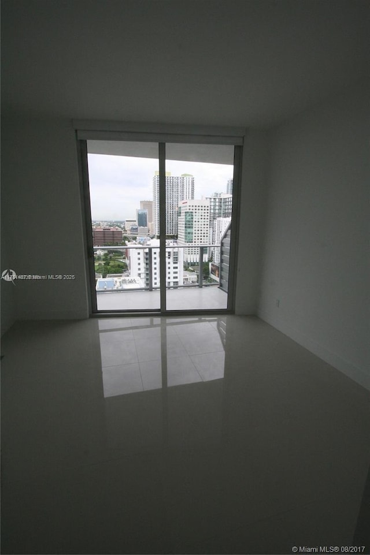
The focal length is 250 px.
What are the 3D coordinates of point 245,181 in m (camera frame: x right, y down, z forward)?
(0.86, -1.37, 3.62)

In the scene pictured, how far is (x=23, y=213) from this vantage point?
133 inches

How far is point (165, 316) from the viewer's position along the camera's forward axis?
3938 millimetres

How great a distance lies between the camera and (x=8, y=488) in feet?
4.33

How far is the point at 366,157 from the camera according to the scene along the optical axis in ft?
7.02

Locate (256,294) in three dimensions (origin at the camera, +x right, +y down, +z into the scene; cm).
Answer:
(112, 26, 400)

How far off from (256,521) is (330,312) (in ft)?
6.43

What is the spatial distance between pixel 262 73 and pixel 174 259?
2.82m

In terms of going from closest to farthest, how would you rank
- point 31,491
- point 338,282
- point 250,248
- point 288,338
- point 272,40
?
point 31,491 < point 272,40 < point 338,282 < point 288,338 < point 250,248

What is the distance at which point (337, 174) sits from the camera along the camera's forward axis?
2.42 m

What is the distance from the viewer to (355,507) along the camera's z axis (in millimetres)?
1263

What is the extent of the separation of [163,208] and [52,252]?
1663 millimetres

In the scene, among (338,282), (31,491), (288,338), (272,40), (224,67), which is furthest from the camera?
(288,338)

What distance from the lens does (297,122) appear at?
2.93m

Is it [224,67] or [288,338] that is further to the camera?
[288,338]

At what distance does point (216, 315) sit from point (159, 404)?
219cm

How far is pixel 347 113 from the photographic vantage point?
2.29 m

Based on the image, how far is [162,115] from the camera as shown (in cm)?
297

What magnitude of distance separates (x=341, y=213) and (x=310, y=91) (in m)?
1.16

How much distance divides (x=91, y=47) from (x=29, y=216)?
2293 mm

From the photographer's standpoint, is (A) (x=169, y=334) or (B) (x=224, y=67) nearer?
(B) (x=224, y=67)

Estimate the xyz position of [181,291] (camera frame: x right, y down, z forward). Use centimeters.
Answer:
(-6, 29, 509)
